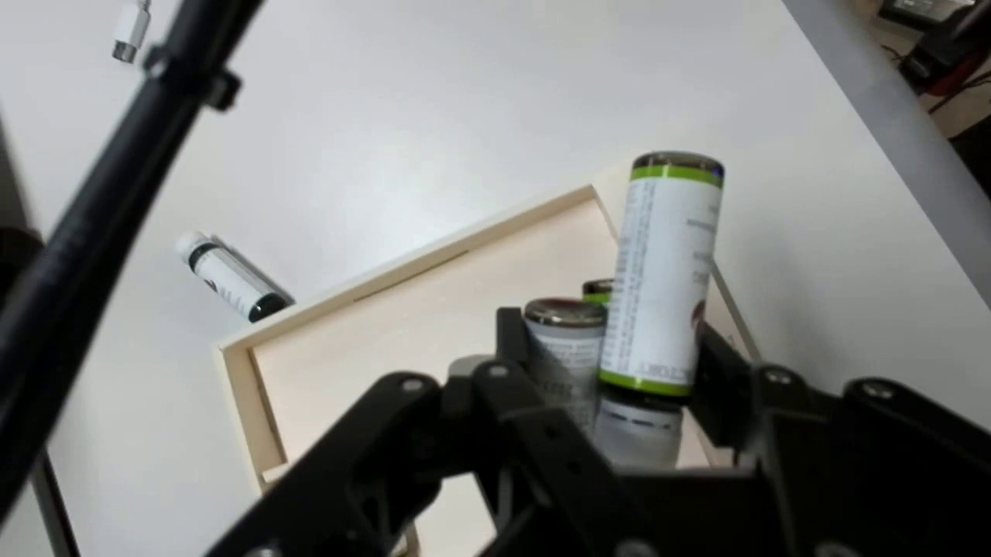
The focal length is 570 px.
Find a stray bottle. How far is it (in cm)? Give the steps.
Location: (228, 277)
Edges: (217, 292), (241, 263)
Span in pixels = √((241 - 217)² + (292 - 263)²) = 38 px
Real span ≈ 2.4 cm
Distance = focal length × real span / span in pixels = 570 × 2.4 / 38 = 36.0 cm
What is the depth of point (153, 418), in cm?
38.7
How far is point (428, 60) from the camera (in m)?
0.367
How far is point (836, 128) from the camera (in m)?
0.312
